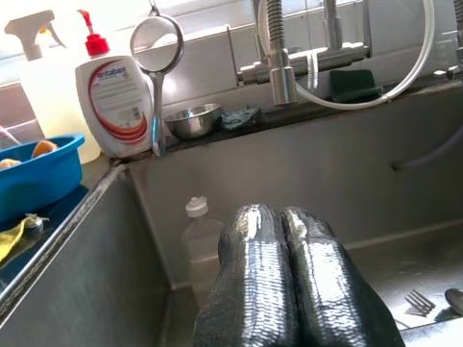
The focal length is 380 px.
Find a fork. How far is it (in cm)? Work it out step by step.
Location: (418, 301)
Edge pixels: (409, 292), (429, 312)
Size in the image = √((429 - 409)² + (312 - 292)²) = 28 px
Real size ≈ 3.6 cm
Distance from the camera = focal length · real size / size in the image = 380 · 3.6 / 28 = 48.9 cm
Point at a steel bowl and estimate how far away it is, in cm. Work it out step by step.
Location: (192, 123)
Edge pixels: (170, 130), (220, 115)
Size in the image = √((220 - 170)² + (130 - 115)²) = 52 px
Real size ≈ 7.5 cm
Distance from the camera = focal length · real size / size in the image = 380 · 7.5 / 52 = 54.8 cm
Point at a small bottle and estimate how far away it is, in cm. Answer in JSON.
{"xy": [201, 236], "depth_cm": 51.7}
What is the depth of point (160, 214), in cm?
57.8
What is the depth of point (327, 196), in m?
0.592
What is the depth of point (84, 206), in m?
0.392
